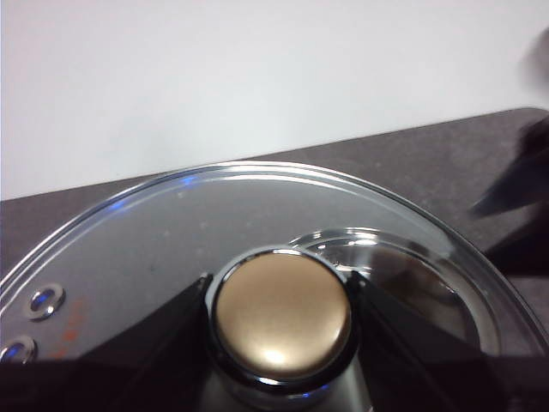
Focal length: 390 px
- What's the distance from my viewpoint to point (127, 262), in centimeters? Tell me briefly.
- Along the camera's viewing axis, point (127, 262) is 22.0 centimeters out.
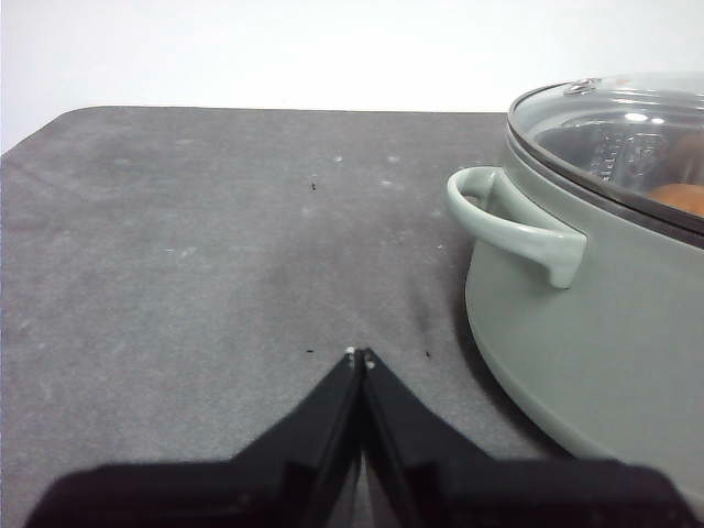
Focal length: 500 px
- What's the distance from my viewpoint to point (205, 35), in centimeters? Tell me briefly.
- Along the camera's viewing axis, point (205, 35) is 68.9 centimeters out.
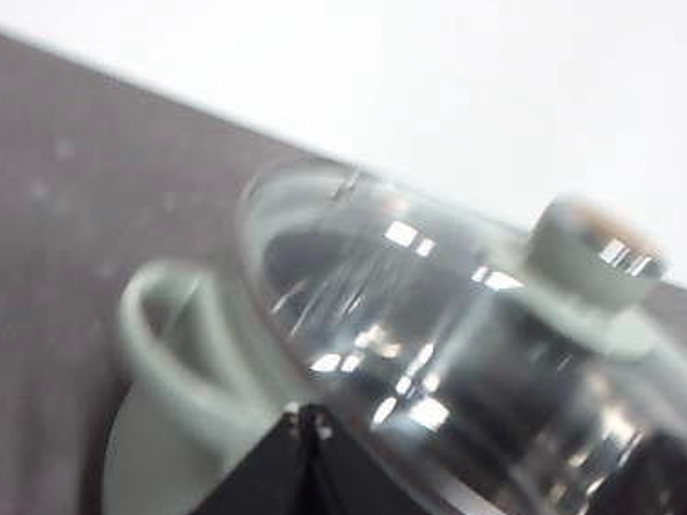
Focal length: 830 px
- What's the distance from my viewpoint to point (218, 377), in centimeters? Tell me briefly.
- Along the camera's viewing axis, point (218, 377) is 24.8 centimeters out.
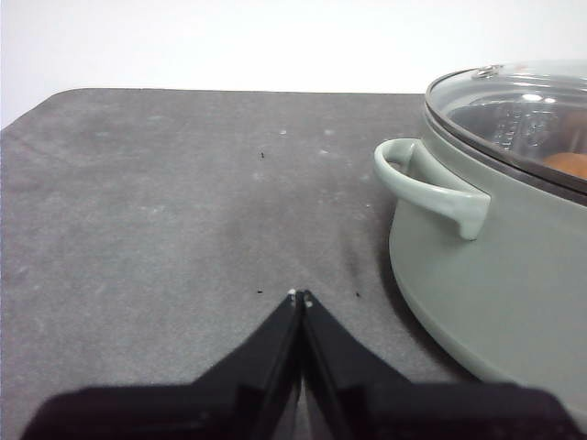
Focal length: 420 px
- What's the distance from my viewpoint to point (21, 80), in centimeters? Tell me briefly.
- Along the camera's viewing axis, point (21, 80) is 71.5 centimeters out.
